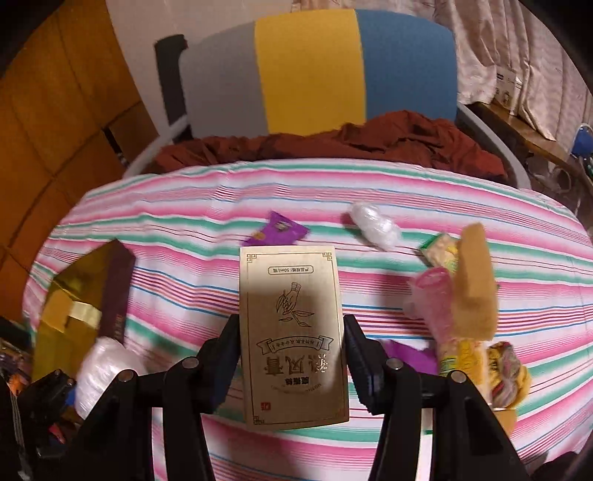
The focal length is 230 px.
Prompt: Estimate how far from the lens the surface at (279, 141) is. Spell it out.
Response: Thirty-eight centimetres.

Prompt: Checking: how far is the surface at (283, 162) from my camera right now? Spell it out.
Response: Thirty-eight centimetres.

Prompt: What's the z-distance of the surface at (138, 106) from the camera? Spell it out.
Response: Ninety-two centimetres.

